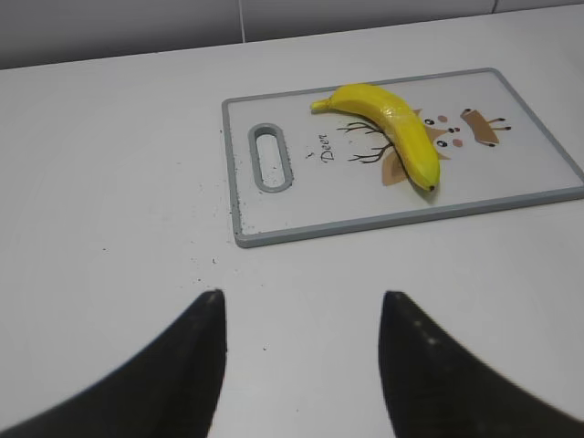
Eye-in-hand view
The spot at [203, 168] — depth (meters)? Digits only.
0.493
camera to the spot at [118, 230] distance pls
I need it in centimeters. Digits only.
44.3
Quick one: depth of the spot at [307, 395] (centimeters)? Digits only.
33.3
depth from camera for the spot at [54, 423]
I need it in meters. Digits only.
0.062
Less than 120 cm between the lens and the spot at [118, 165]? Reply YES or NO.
YES.
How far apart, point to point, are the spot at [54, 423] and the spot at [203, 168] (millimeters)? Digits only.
442
